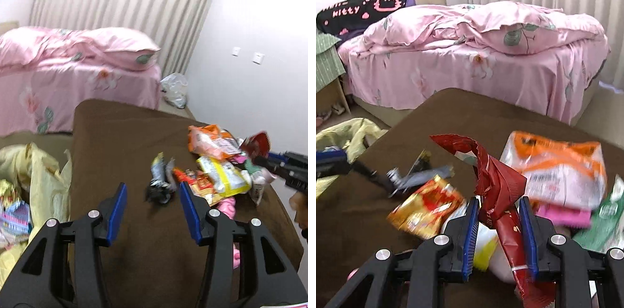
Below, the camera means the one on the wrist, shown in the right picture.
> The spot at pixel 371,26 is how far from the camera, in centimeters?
Depth: 77.6 cm.
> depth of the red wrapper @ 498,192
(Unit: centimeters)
10.8 cm or so.
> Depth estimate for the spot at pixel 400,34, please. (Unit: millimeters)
About 570 mm.
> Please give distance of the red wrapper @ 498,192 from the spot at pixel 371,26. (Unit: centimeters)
roughly 110.8 cm
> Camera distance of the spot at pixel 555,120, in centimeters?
It's about 35.0 cm away.
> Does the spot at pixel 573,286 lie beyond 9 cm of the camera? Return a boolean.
False
